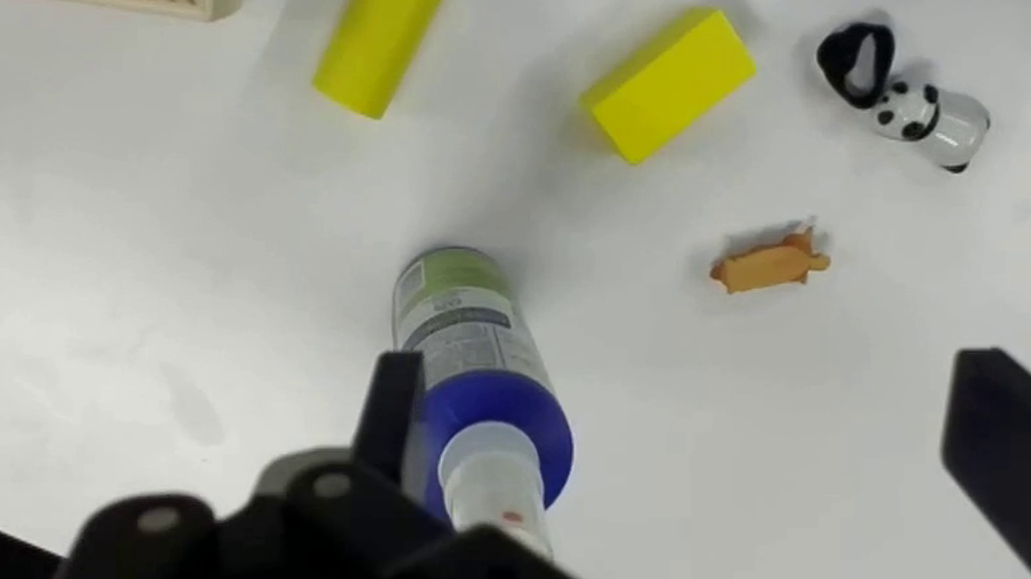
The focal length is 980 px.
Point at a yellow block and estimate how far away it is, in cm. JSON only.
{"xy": [672, 84], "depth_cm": 35.8}
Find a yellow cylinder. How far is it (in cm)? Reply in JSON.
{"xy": [380, 28], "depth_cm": 34.1}
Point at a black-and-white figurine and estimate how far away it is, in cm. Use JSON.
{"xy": [949, 129], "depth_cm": 39.6}
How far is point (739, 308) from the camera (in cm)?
41.8
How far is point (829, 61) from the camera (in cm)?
38.5
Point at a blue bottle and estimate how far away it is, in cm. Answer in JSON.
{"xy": [488, 398], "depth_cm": 25.9}
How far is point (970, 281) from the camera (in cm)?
42.9
